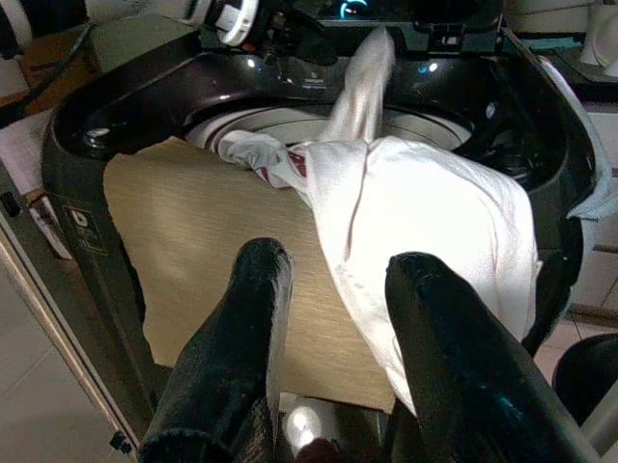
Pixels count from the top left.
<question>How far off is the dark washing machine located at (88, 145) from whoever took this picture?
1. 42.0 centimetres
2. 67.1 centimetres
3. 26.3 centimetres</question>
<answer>1</answer>
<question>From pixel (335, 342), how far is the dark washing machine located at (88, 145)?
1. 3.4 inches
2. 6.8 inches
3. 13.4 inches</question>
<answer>3</answer>
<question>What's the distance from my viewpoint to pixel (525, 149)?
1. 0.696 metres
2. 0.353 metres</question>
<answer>2</answer>
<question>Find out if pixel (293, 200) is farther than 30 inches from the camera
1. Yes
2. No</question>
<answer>2</answer>
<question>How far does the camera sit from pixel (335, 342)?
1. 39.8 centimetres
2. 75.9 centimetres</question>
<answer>1</answer>
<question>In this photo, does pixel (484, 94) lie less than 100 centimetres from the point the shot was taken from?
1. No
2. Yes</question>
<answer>2</answer>
